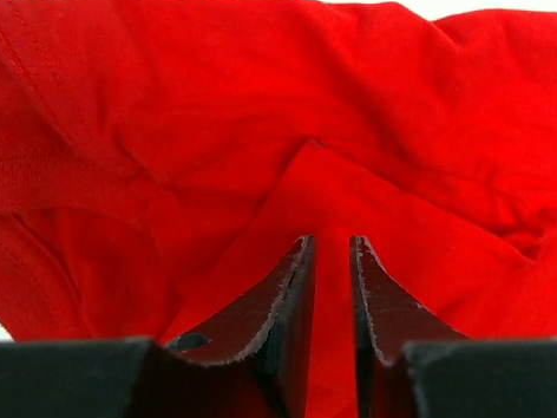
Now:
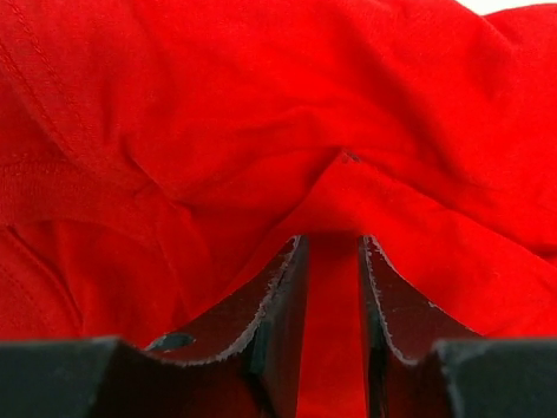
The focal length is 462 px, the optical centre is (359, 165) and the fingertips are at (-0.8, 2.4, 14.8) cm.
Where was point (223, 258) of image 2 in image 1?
[207, 237]
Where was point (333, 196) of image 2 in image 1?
[304, 181]
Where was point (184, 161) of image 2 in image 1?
[170, 150]
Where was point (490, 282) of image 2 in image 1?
[448, 258]
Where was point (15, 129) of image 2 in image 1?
[22, 126]
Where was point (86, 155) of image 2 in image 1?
[86, 146]
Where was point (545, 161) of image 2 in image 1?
[494, 148]
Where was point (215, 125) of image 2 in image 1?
[197, 118]
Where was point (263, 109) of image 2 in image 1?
[239, 104]
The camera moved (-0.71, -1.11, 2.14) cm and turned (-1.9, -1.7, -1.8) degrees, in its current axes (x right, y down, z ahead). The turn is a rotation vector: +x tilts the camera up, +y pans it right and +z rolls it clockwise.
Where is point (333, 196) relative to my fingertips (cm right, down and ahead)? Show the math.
In image 1: (304, 181)
Lens distortion: small
With the camera's turn undone = (304, 181) rotated by (1.9, 1.7, 1.8) degrees = (318, 164)
Shift in y = 164 − 196 = -32 px
Pixels from centre = 164 − 165 = -1 px
Depth = (focal length × move down − pixels from centre × move ahead) ÷ shift = (462 × (-1.11) − (-1) × 2.14) ÷ (-32) = (-512.82 − (-2.14)) ÷ (-32) = -510.68 ÷ (-32) = 16.0 cm
Right of the camera = (x − centre x) × depth ÷ focal length = (333 − 359) × 16.0 ÷ 462 = -0.9 cm
Down from the camera = (y − centre y) × depth ÷ focal length = (196 − 165) × 16.0 ÷ 462 = 1.1 cm
Offset = (right, down, depth) − fingertips = (-0.9, 1.1, 16.0) − (-0.8, 2.4, 14.8) = (-0.1, -1.3, 1.2) cm
Would the fingertips close on that exact spot? no
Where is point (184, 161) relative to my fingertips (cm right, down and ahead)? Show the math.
In image 1: (170, 150)
Lens distortion: small
With the camera's turn undone = (170, 150) rotated by (1.9, 1.7, 1.8) degrees = (186, 129)
Shift in y = 129 − 161 = -32 px
Pixels from centre = 129 − 165 = -36 px
Depth = (focal length × move down − pixels from centre × move ahead) ÷ shift = (462 × (-1.11) − (-36) × 2.14) ÷ (-32) = (-512.82 − (-77.04)) ÷ (-32) = -435.78 ÷ (-32) = 13.6 cm
Right of the camera = (x − centre x) × depth ÷ focal length = (184 − 359) × 13.6 ÷ 462 = -5.2 cm
Down from the camera = (y − centre y) × depth ÷ focal length = (161 − 165) × 13.6 ÷ 462 = -0.1 cm
Offset = (right, down, depth) − fingertips = (-5.2, -0.1, 13.6) − (-0.8, 2.4, 14.8) = (-4.4, -2.5, -1.2) cm
Would the fingertips close on that exact spot? no
